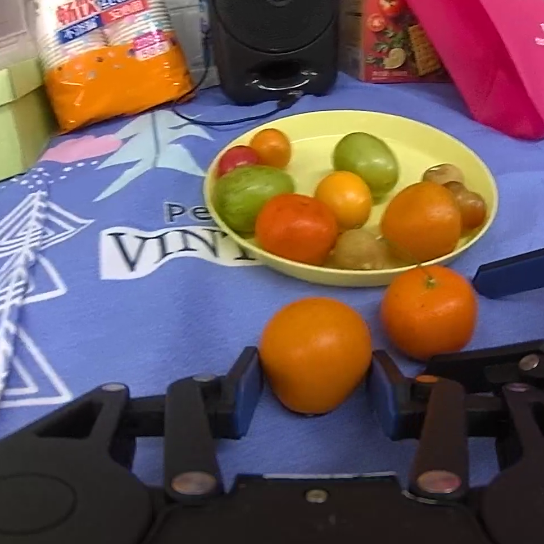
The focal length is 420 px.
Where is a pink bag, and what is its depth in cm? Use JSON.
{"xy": [495, 1], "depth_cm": 31.0}
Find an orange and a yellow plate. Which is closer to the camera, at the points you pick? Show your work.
Orange: pixel (314, 353), depth ≈ 13.3 cm
Yellow plate: pixel (412, 135), depth ≈ 30.9 cm
Compare the depths: 13.3 < 30.9
Answer: orange
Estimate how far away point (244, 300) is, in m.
0.192
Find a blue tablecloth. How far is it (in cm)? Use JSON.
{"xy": [18, 282], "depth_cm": 19.1}
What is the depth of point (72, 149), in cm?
32.0
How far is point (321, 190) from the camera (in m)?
0.228
